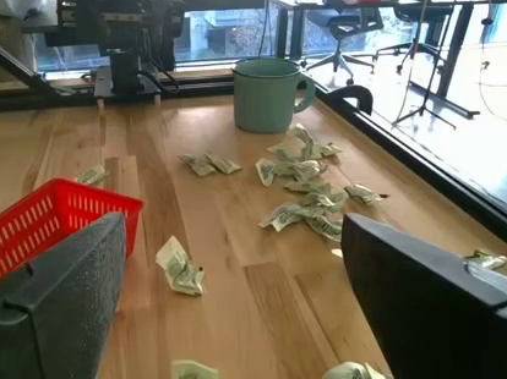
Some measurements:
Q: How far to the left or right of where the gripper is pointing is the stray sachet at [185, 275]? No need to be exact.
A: left 25 mm
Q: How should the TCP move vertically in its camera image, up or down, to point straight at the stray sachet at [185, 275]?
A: down
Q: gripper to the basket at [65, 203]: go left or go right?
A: left
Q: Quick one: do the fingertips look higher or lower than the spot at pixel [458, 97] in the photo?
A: lower
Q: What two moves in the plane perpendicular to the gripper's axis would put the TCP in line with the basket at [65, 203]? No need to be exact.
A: left 152 mm; down 133 mm
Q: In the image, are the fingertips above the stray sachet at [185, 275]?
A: yes
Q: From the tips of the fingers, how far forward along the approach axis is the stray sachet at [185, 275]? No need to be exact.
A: 219 mm
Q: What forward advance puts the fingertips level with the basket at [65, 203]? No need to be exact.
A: 279 mm
